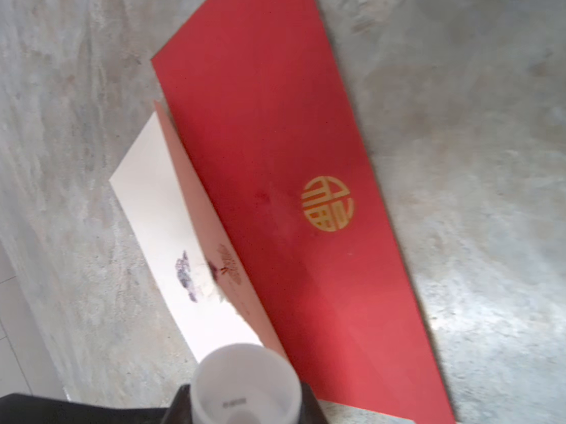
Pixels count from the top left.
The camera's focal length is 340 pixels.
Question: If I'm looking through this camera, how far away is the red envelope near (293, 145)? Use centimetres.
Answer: About 16.9 centimetres.

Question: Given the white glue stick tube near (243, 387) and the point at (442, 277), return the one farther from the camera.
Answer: The point at (442, 277).

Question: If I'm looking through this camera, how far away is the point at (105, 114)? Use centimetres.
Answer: About 25.7 centimetres.

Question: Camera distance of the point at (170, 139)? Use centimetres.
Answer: About 20.5 centimetres.

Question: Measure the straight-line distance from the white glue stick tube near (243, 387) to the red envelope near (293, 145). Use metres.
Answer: About 0.114 metres.

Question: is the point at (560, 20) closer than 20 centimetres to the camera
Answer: Yep.

